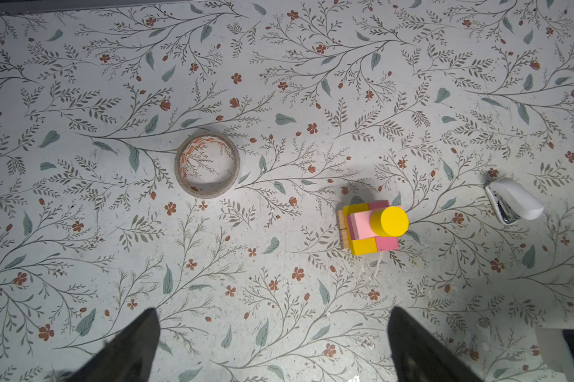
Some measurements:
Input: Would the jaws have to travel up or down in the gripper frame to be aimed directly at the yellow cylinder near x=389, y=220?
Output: down
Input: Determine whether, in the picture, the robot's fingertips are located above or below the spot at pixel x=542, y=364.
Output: above
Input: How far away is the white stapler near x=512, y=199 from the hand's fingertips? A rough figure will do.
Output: about 40 centimetres
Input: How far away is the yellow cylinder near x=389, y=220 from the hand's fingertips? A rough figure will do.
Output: about 21 centimetres
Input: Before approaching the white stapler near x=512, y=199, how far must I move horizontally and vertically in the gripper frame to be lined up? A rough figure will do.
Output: right: 32 centimetres; down: 7 centimetres
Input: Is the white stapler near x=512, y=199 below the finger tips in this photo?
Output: no
